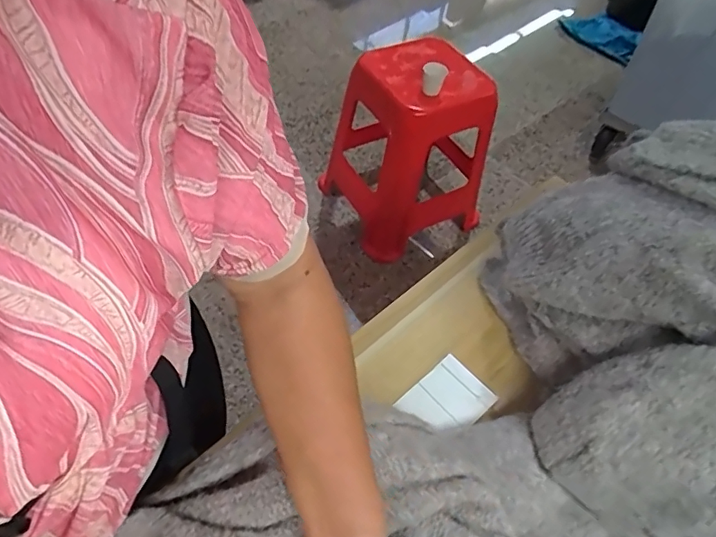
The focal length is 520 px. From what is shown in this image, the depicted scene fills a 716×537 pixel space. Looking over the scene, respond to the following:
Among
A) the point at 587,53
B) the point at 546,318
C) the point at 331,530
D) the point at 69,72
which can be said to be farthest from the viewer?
the point at 587,53

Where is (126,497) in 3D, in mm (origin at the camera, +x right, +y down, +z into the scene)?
(-174, 172, 383)

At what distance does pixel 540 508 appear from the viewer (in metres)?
0.502

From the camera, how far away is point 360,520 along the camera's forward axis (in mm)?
340

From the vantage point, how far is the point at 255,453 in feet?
1.386

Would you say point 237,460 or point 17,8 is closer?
point 17,8

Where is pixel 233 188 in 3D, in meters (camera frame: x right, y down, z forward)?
(-0.066, -0.042, 0.269)

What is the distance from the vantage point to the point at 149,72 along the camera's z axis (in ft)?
0.658

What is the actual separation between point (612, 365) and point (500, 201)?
1.302m

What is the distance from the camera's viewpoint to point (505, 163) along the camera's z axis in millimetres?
1950

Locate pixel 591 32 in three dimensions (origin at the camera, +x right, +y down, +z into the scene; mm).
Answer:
(1037, -1053, 2334)

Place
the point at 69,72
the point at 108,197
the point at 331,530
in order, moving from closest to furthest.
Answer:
the point at 69,72
the point at 108,197
the point at 331,530

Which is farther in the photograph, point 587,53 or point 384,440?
point 587,53

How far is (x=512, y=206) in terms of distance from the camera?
172.4 centimetres

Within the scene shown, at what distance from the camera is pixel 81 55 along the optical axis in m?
0.186

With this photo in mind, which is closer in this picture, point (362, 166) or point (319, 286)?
point (319, 286)

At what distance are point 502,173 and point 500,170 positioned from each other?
0.115 feet

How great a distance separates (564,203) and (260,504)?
0.432 m

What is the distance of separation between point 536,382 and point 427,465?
24.6cm

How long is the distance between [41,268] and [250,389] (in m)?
0.695

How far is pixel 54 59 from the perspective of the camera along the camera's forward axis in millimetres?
179

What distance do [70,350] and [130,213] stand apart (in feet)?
0.227

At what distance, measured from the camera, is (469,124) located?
4.584 feet
